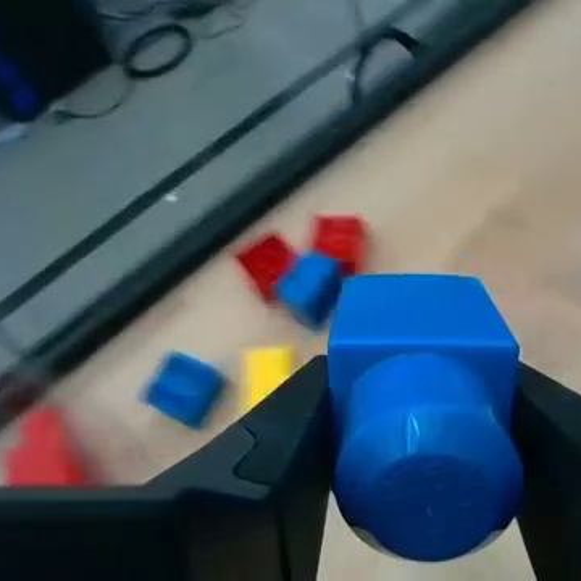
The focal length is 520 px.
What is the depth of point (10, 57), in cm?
187.0
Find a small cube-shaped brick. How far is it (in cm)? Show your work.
Pixel: (184, 389)
Endpoints: (158, 373), (212, 405)
Span in the image = sqrt((212 - 158)**2 + (405 - 373)**2) = 63 px
Physical span ~ 3.4 cm
Depth = focal length * physical span / span in the image = 520 * 3.4 / 63 = 28.1 cm
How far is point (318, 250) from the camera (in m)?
0.30
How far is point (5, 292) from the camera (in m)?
1.55
